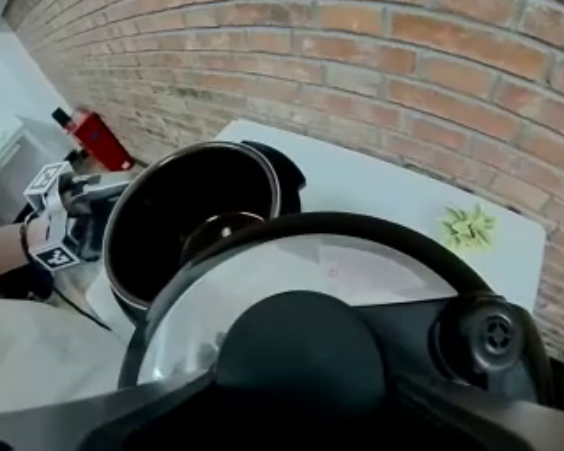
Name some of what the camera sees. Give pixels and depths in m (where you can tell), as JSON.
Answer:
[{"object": "lid", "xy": [326, 269]}, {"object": "pot", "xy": [193, 198], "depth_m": 0.380}]

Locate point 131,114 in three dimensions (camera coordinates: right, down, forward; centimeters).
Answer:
(-78.1, -58.1, 126.3)

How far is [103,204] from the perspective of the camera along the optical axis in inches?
14.13

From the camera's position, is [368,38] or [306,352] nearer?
[306,352]

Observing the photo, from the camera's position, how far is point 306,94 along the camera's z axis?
1.810ft

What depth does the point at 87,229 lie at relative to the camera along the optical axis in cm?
35.7

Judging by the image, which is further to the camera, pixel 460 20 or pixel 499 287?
pixel 499 287

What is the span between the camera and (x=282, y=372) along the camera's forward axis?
8.9 centimetres

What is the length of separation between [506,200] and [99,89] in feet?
5.90

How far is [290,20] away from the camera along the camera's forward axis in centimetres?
42.6

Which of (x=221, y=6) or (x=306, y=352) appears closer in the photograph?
(x=306, y=352)

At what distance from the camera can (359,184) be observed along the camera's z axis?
52.5 cm

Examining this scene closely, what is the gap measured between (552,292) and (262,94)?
35.94 inches

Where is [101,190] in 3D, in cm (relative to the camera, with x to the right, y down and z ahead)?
(-25.3, -5.2, 34.3)

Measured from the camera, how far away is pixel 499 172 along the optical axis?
39.7 centimetres

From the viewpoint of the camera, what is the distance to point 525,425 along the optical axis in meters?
0.04

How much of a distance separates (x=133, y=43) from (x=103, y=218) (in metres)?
0.74

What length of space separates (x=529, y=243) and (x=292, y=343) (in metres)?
0.54
